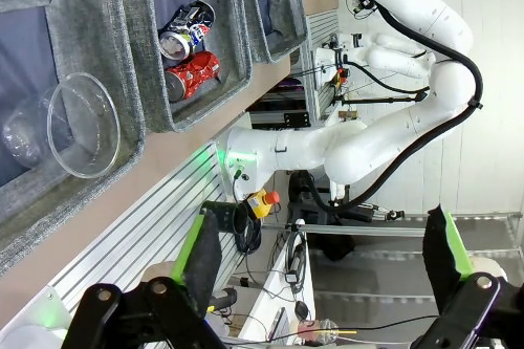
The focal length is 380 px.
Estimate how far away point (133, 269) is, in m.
0.663
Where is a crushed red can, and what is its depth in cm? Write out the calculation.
Location: (186, 77)
Edges: (184, 63), (197, 87)
Apparent size = √((197 - 184)² + (87 - 63)²) = 27 px
Actual size ≈ 4.2 cm
Depth = focal length · actual size / apparent size = 380 · 4.2 / 27 = 59.1 cm
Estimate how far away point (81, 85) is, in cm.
38.6
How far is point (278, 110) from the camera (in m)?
2.294
